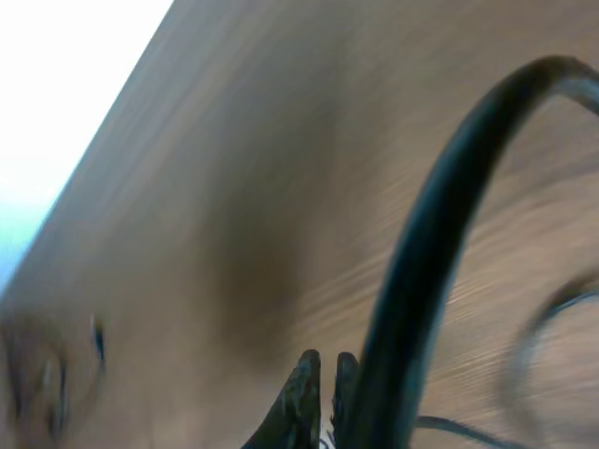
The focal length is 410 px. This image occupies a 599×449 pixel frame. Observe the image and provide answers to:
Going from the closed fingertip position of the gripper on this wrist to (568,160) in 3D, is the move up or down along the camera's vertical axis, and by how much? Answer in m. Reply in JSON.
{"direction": "up", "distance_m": 0.073}

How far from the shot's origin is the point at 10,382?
93.6 cm

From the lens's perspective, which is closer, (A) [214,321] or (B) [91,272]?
(A) [214,321]

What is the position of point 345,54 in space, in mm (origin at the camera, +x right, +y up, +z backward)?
(38, 141, -332)

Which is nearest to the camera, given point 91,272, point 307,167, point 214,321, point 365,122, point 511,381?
point 511,381

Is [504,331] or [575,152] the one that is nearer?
[575,152]

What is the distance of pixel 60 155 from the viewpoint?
0.643 meters

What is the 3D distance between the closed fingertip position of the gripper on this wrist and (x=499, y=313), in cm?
20.4

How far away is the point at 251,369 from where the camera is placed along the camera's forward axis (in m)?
0.416

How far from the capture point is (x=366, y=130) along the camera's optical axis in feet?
1.050

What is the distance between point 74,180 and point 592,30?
716 mm

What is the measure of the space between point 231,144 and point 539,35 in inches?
11.54

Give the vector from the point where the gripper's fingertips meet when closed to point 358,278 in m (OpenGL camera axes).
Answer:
(0.041, -0.010, -0.233)

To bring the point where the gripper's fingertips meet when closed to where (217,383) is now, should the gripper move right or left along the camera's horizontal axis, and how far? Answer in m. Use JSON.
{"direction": "left", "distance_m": 0.096}

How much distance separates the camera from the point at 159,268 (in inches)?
20.74

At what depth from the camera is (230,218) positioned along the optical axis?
43.4cm

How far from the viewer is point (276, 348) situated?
0.392 metres

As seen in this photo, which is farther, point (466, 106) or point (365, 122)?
point (365, 122)

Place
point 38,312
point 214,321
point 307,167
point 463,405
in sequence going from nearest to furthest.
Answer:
point 463,405
point 307,167
point 214,321
point 38,312

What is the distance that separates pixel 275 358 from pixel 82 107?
442mm

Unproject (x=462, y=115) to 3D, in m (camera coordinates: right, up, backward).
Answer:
(0.112, 0.075, -0.268)

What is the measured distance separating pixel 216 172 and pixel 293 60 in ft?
0.483

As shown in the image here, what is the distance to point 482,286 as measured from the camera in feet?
0.860

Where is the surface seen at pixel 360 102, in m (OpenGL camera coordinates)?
(0.049, 0.098, -0.323)

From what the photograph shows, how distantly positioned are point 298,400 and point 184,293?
1.470 feet

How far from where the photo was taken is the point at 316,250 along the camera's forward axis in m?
0.356

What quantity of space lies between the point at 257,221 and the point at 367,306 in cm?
14.4
